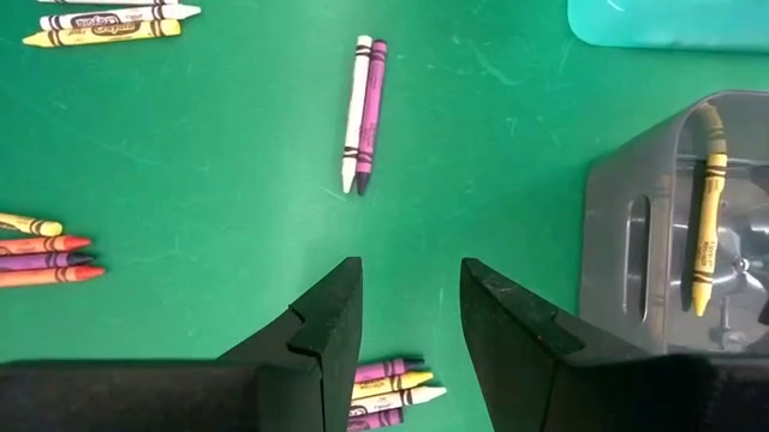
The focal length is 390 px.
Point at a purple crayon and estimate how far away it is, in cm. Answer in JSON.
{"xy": [373, 108], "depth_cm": 22.8}
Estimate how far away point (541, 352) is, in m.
0.066
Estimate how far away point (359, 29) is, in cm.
23.6
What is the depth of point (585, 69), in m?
0.235
